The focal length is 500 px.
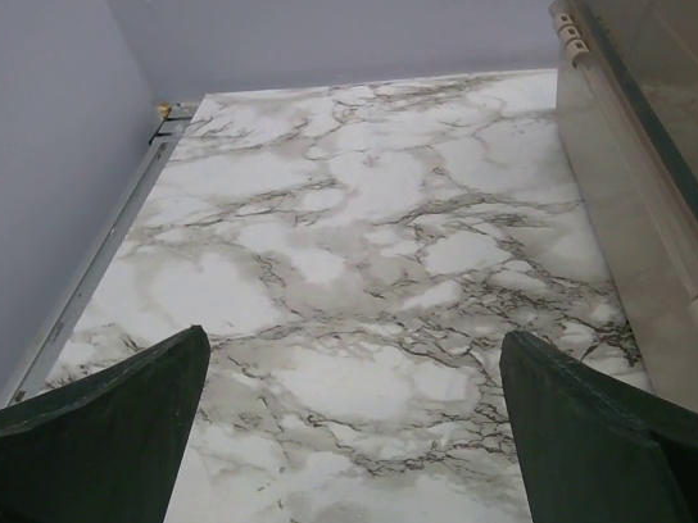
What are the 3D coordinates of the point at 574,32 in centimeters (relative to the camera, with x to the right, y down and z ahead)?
(14.0, -14.2, 30.8)

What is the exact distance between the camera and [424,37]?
506 mm

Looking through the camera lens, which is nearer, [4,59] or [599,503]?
[599,503]

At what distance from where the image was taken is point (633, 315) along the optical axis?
0.888ft

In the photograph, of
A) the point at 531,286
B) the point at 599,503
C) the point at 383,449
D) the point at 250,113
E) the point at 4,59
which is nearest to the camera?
the point at 599,503

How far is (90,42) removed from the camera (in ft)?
1.574

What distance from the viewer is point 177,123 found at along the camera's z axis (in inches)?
21.94

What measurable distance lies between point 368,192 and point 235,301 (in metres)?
0.139

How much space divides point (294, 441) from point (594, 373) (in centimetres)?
19.8

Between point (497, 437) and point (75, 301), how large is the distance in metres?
0.321

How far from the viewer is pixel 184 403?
0.135m

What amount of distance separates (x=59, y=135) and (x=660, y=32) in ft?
1.430

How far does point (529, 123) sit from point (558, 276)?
182 mm

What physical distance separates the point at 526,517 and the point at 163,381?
18.7 cm

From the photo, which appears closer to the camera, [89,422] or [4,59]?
[89,422]

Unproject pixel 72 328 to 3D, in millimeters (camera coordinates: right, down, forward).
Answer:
(-195, 48, 362)

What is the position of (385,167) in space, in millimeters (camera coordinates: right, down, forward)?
(31, -79, 427)

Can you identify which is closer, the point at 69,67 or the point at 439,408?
the point at 439,408

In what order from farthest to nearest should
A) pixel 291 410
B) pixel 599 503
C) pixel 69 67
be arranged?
1. pixel 69 67
2. pixel 291 410
3. pixel 599 503

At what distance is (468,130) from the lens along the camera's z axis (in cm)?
44.8

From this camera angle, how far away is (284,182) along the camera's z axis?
1.414 ft

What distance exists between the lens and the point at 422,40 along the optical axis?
0.508 metres

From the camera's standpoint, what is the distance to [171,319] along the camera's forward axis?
0.342 m
